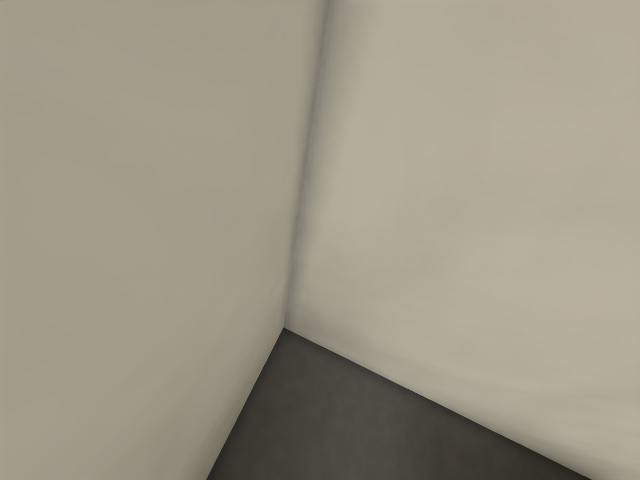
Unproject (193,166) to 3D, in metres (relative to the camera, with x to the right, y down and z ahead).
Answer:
(-0.062, -0.036, 0.114)

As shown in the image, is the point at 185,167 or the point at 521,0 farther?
the point at 521,0

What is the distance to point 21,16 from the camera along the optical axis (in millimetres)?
50

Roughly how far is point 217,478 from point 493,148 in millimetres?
965

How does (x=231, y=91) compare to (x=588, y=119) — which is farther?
(x=588, y=119)

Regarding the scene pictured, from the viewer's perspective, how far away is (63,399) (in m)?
0.099

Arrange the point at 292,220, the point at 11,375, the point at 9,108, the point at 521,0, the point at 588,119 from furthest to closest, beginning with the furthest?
the point at 292,220 → the point at 588,119 → the point at 521,0 → the point at 11,375 → the point at 9,108

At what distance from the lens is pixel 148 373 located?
0.152 m

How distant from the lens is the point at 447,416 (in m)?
0.821

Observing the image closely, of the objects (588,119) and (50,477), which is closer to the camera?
(50,477)

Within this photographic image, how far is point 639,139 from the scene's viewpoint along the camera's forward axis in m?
0.161

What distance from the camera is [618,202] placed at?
192 mm

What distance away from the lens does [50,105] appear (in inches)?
2.33

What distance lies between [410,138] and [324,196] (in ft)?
0.427

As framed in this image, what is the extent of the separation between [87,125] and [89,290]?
61 mm

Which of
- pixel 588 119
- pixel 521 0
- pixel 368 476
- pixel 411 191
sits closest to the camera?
pixel 521 0

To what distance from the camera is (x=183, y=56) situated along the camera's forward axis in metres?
0.086

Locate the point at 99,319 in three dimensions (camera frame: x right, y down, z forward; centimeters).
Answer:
(-9.4, 3.4, 10.0)

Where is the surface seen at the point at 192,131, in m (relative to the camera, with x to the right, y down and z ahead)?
(-0.057, -0.049, 0.104)

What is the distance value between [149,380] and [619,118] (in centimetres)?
36.4

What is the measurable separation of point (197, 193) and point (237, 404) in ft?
2.206

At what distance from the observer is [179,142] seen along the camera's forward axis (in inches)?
3.94

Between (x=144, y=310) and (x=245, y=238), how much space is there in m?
0.097
